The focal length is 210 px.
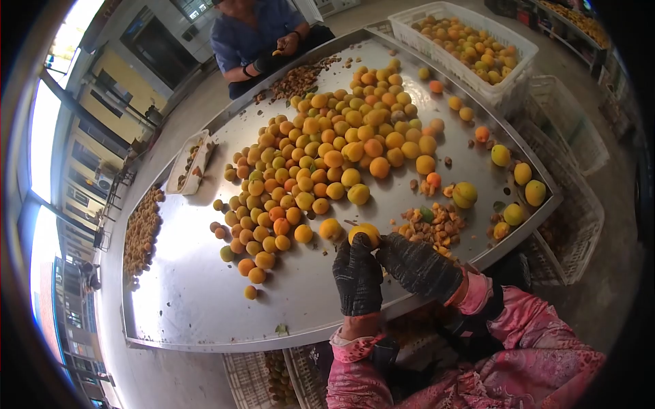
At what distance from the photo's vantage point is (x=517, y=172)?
1.048 ft

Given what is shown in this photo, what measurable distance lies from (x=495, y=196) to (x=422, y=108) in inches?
12.08

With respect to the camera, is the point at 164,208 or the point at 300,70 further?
the point at 164,208

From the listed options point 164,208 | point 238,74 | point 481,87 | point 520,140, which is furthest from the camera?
point 164,208

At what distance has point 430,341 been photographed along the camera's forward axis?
1.405ft

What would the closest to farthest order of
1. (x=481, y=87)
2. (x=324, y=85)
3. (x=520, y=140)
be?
1. (x=520, y=140)
2. (x=481, y=87)
3. (x=324, y=85)

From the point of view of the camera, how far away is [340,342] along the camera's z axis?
0.257 m

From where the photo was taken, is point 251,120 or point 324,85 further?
point 251,120

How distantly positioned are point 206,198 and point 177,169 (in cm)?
28.9

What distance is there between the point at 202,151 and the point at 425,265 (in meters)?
0.889

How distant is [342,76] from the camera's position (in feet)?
2.281

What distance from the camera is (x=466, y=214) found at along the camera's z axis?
371 mm

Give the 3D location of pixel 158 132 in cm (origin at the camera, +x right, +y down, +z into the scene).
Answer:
(-318.2, -113.5, 273.8)

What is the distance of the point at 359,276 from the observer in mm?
263

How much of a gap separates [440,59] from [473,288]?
23.31 inches

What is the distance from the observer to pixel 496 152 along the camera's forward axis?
356 mm

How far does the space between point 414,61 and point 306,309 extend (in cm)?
80.4

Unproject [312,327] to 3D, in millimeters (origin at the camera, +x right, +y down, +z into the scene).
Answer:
(-44, 295, 394)

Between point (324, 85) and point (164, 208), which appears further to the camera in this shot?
point (164, 208)

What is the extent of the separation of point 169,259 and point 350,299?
2.935 ft

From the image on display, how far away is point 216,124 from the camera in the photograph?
0.899 meters

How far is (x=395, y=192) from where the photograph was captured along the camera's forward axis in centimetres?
47.6

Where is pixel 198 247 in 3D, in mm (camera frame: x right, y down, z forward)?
(-494, 196, 642)
